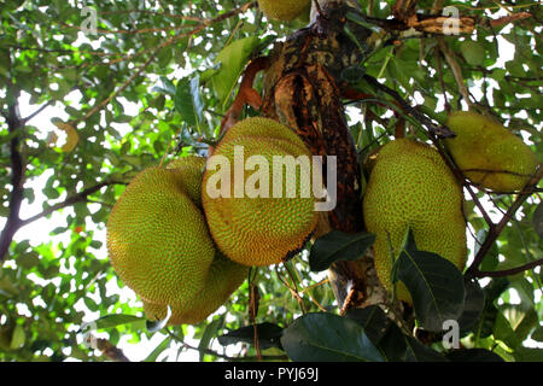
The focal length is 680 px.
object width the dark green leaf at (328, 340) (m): 0.074
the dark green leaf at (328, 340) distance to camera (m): 1.049
